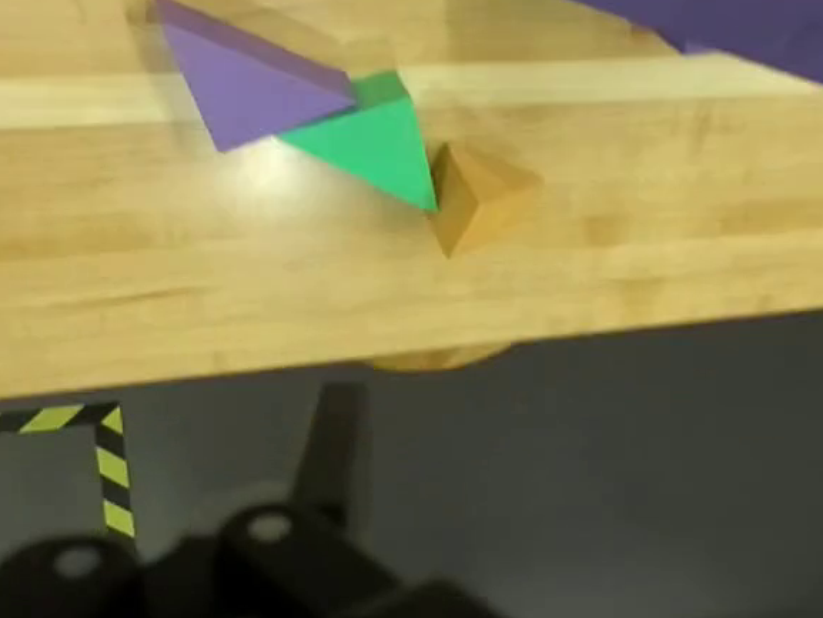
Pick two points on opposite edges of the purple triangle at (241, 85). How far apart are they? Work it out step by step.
Physical span ≈ 5.7 cm
Edge pixels: (215, 146), (261, 39)
Span in pixels = √((261 - 215)² + (146 - 39)²) = 116 px
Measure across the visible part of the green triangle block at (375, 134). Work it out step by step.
Physical span ≈ 5.2 cm
Edge pixels: (356, 175), (401, 83)
Span in pixels = √((401 - 356)² + (175 - 83)²) = 102 px
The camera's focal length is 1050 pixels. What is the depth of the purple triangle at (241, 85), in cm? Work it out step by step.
Distance = focal length × physical span / span in pixels = 1050 × 5.7 / 116 = 51.6 cm
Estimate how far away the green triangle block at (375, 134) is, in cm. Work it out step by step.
Distance = focal length × physical span / span in pixels = 1050 × 5.2 / 102 = 53.5 cm
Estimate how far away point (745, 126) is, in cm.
64.0
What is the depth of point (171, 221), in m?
0.570
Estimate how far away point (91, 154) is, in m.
0.534
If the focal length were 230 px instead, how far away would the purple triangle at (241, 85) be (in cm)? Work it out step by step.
Distance = focal length × physical span / span in pixels = 230 × 5.7 / 116 = 11.3 cm
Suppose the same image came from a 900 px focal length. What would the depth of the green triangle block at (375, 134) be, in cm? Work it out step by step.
Distance = focal length × physical span / span in pixels = 900 × 5.2 / 102 = 45.9 cm
